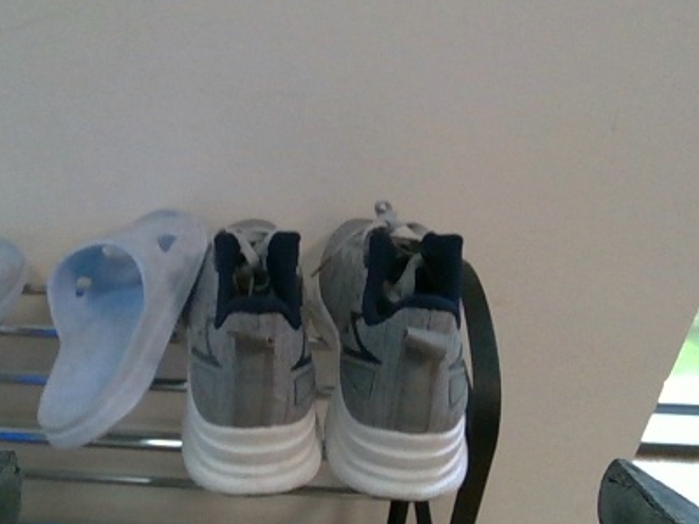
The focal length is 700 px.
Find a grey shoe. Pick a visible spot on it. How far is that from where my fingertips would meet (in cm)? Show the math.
Where the fingertips would meet: at (309, 477), depth ~ 10.0 cm
Grey shoe: at (251, 442), depth ~ 37.6 cm
Forward = object depth - fingertip depth = 37.6 - 10.0 = 27.6 cm
Right of the fingertips ~ -1.0 cm
Down from the fingertips ~ 4.3 cm
Total distance = sqrt(forward**2 + right**2 + down**2) = sqrt(27.6**2 + (-1.0)**2 + 4.3**2) = 28.0 cm
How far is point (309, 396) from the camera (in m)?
0.396
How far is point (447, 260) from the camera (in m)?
0.376
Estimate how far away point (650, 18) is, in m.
0.459
